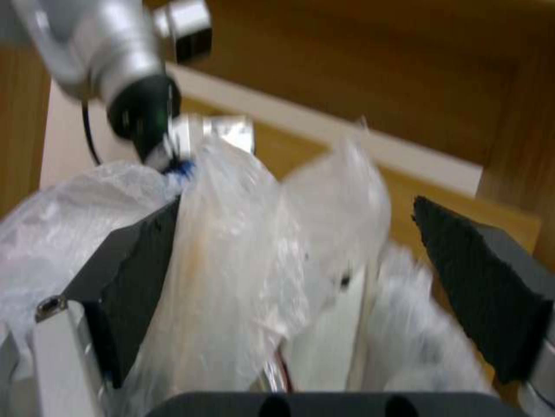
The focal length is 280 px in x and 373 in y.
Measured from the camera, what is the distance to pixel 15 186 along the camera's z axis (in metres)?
0.91

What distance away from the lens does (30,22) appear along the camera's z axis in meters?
0.24

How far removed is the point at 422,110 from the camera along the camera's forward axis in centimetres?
69.1

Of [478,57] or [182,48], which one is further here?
[478,57]

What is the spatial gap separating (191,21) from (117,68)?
0.08 m

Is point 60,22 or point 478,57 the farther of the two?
point 478,57

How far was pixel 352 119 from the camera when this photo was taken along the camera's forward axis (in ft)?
2.36

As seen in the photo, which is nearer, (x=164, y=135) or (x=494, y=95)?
(x=164, y=135)

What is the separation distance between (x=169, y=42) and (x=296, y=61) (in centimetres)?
51.1

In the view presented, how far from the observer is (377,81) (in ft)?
2.30

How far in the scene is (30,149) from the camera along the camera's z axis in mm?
926

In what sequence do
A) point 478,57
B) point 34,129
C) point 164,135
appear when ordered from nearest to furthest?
point 164,135 → point 478,57 → point 34,129

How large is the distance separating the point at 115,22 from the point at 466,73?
0.73 metres

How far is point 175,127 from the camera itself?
0.803ft

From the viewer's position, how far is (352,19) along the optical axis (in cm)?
68.3

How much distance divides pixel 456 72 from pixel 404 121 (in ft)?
0.46

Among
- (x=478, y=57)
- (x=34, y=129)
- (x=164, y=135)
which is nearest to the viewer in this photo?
(x=164, y=135)

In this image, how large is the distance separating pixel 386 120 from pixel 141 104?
0.62 metres

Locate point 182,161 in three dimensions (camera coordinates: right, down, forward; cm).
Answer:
(-8.2, -3.1, 24.0)

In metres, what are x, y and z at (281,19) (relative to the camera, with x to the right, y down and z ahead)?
(0.007, -0.368, 0.724)

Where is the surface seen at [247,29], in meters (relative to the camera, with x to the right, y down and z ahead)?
(-0.084, -0.361, 0.747)

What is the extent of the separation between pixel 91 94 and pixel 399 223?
0.40 meters

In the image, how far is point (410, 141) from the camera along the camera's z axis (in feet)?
2.31
